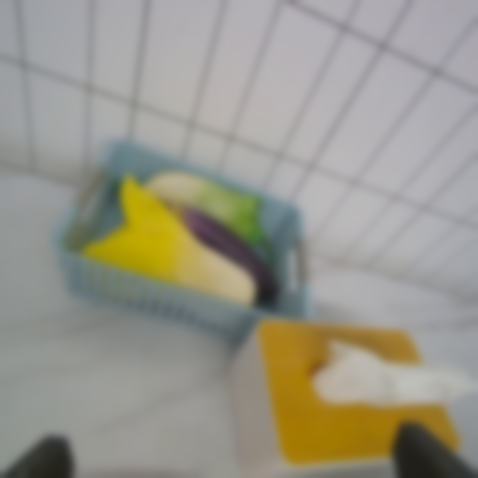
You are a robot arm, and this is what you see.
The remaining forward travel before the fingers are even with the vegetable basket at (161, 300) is 245 millimetres.
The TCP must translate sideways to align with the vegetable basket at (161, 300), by 59 millimetres to the left.
